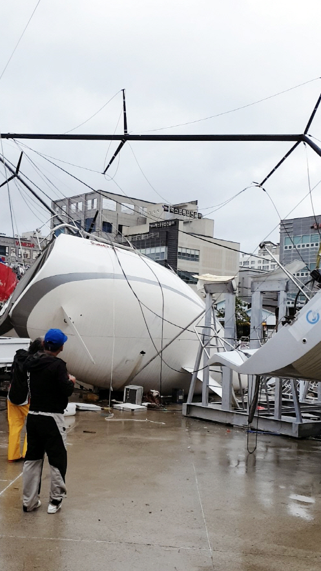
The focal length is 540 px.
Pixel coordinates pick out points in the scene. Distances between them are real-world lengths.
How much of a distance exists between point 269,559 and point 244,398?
9.61 meters

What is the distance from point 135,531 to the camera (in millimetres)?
4219

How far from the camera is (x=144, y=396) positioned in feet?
41.0

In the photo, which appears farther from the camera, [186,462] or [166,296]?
[166,296]

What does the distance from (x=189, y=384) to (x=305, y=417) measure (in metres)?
4.02

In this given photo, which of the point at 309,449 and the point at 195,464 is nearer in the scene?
the point at 195,464

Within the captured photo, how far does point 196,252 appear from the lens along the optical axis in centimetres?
6310

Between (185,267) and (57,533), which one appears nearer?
(57,533)

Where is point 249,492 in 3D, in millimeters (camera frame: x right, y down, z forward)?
(924, 2148, 5529)

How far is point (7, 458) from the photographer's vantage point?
6527 mm

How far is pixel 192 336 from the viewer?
13.0 m

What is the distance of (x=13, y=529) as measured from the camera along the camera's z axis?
411 centimetres

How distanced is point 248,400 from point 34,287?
4540 mm

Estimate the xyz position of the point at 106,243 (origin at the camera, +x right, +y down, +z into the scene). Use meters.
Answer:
(-1.25, -0.97, 12.36)

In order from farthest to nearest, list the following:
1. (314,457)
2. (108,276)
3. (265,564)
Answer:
1. (108,276)
2. (314,457)
3. (265,564)

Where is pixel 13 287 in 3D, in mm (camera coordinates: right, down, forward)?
(-3337, 37, 12048)

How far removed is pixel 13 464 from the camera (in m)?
6.26

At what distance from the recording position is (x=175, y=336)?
12212 millimetres

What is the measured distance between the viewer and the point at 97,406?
11.0 metres

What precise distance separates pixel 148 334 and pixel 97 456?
16.7ft

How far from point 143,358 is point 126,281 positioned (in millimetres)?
1816

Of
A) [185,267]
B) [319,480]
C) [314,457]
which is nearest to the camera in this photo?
[319,480]

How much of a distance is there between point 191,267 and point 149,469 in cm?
5617
